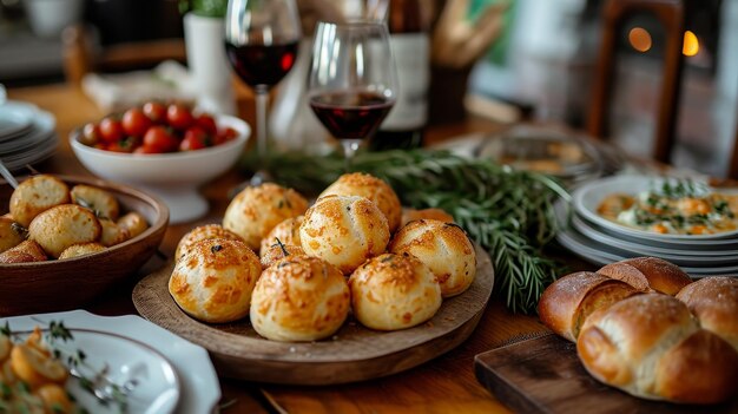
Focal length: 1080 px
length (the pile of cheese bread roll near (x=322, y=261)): 24.8 centimeters.
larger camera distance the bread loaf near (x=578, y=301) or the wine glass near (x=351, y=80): The wine glass.
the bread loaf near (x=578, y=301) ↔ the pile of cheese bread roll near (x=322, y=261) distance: 20.8 centimeters.
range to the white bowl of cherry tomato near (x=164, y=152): 117.1 centimeters.
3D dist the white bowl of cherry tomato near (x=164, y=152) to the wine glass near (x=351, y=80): 23.0 centimeters.
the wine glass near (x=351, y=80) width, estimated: 8.8 centimeters.
